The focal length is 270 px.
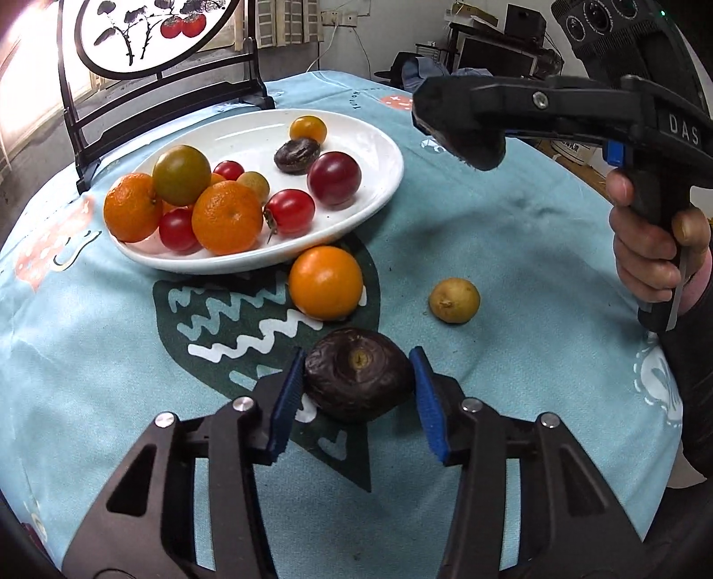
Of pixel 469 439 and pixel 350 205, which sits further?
pixel 350 205

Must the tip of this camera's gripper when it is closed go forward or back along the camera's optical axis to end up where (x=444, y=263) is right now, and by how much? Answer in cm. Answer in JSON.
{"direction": "forward", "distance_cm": 4.5}

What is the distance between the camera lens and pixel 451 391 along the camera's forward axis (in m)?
0.08

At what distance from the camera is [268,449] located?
0.202ft

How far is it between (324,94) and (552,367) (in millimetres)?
520

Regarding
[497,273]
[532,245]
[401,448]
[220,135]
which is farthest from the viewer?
[220,135]

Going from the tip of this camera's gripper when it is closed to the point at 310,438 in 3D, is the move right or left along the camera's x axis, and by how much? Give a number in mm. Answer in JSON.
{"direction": "left", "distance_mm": 20}

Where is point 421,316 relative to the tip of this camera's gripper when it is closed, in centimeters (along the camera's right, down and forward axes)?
(3.7, -1.6, 2.1)

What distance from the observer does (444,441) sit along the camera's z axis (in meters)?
0.06

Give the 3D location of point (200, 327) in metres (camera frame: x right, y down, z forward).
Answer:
(-0.089, 0.025, 0.137)

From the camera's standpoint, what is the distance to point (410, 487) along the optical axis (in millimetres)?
92

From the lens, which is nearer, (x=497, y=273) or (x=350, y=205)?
(x=497, y=273)

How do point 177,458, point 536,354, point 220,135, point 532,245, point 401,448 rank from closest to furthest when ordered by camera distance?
point 177,458
point 401,448
point 536,354
point 532,245
point 220,135

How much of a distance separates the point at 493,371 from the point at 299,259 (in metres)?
0.12

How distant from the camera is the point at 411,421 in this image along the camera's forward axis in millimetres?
112

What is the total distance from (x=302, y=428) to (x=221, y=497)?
7.1cm

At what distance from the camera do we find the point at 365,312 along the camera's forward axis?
152mm

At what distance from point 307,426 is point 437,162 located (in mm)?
265

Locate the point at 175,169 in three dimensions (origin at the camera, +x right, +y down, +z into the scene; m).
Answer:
(-0.105, -0.065, 0.123)

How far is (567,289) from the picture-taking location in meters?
0.17

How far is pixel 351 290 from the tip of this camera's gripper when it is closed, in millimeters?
31

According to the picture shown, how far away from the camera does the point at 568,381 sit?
0.12 meters

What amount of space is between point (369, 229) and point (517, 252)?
0.12 m

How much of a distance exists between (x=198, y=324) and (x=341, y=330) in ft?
0.28

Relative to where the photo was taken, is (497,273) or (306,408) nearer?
(306,408)

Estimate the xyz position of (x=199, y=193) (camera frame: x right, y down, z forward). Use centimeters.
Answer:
(-9.4, -5.3, 13.9)

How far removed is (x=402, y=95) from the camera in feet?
1.36
